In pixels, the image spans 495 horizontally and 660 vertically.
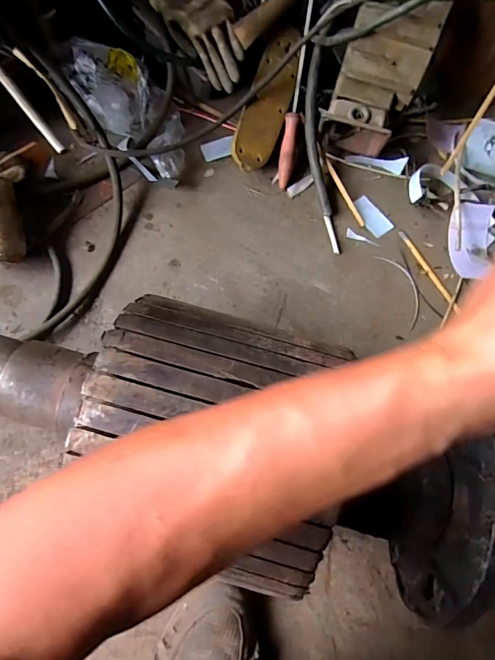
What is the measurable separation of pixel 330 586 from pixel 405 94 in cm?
63.7

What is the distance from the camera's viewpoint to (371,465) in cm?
18.0

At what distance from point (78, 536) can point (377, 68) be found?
609 mm

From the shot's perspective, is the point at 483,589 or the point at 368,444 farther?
the point at 483,589

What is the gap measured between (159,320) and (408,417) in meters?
0.24

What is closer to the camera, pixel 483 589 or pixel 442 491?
pixel 483 589

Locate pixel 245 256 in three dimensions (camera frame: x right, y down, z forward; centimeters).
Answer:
(-0.3, -10.9, 60.7)

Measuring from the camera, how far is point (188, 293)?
58.6 cm

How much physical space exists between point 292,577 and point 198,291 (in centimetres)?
38.1

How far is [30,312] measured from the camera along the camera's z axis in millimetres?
582

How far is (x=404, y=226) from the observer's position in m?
0.63

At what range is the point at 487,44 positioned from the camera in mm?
591

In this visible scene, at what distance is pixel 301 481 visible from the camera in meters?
0.18

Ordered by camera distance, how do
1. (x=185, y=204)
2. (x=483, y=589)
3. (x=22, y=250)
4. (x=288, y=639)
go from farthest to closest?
(x=185, y=204)
(x=22, y=250)
(x=288, y=639)
(x=483, y=589)

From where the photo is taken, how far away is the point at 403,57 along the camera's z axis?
0.53 m

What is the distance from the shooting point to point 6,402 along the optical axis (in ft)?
1.30

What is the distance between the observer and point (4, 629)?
161mm

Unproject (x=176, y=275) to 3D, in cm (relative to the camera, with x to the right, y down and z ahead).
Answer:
(-10.2, -7.9, 59.6)

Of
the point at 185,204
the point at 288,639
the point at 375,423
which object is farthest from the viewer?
the point at 185,204

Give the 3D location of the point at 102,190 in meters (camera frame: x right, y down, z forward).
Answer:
(-0.220, -0.211, 0.627)

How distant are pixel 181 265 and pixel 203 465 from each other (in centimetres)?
45.5

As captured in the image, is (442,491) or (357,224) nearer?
(442,491)

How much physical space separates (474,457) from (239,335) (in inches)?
9.04
